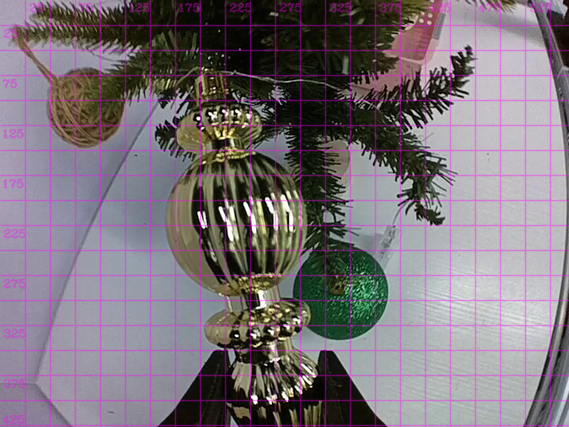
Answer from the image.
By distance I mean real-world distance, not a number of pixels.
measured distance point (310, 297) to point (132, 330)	30.4 centimeters.
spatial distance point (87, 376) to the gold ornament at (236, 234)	48.7 centimeters.
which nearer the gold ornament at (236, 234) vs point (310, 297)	The gold ornament at (236, 234).
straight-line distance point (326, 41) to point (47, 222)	50.6 centimeters.
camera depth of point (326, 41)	10.5 centimeters.
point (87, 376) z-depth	36.4 centimeters.
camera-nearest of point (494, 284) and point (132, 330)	Point (494, 284).
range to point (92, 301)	41.1 centimeters.
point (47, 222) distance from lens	40.4 centimeters.
